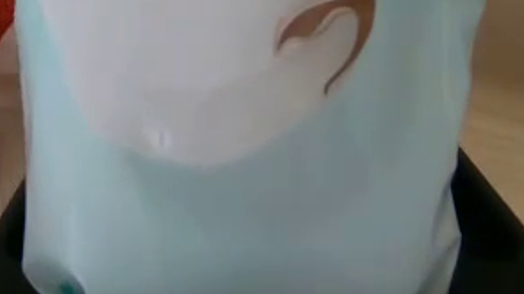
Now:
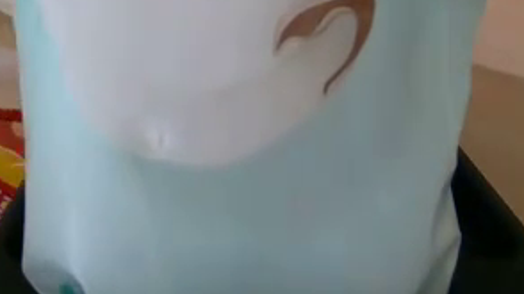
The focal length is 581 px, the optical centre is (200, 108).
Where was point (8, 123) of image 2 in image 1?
out of view
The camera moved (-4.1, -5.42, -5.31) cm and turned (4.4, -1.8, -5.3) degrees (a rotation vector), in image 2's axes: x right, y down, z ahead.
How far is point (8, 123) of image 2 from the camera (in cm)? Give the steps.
In image 1: out of view, so can't triangulate
Estimated depth ≈ 30.1 cm
